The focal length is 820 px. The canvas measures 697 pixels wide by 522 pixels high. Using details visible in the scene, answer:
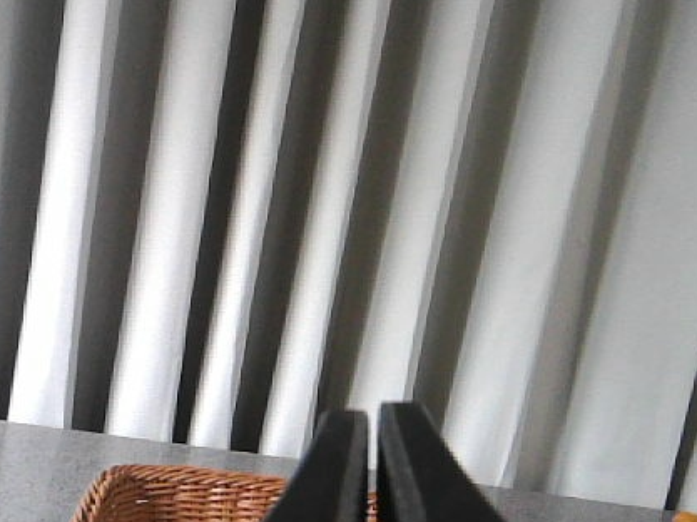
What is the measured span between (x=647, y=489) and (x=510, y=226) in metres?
0.33

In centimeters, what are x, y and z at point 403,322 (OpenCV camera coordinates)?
(5.4, 5.9, 79.6)

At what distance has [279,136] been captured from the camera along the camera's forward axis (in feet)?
2.52

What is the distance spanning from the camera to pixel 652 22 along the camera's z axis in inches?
31.29

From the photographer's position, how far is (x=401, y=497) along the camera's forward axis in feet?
0.29

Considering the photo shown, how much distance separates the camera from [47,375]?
0.79 metres

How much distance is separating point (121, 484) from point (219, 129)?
0.34 metres

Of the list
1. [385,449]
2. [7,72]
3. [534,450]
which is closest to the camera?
[385,449]

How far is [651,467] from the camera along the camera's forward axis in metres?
0.86

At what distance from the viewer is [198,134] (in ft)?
2.49

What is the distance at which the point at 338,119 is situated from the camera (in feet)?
2.52

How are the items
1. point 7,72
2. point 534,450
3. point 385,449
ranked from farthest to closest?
point 534,450
point 7,72
point 385,449

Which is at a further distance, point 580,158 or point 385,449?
point 580,158

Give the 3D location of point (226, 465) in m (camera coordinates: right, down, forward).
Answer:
(-0.113, 0.191, 0.775)

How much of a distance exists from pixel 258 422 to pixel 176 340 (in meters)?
0.12

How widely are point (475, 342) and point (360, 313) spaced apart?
0.12 meters

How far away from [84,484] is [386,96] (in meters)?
0.43

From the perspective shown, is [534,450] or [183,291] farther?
[534,450]

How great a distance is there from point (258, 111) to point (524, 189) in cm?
26.4

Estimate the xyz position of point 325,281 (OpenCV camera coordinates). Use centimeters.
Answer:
(-2.2, 2.0, 78.9)

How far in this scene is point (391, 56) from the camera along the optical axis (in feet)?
2.54

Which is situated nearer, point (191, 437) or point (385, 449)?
point (385, 449)

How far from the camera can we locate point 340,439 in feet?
0.34
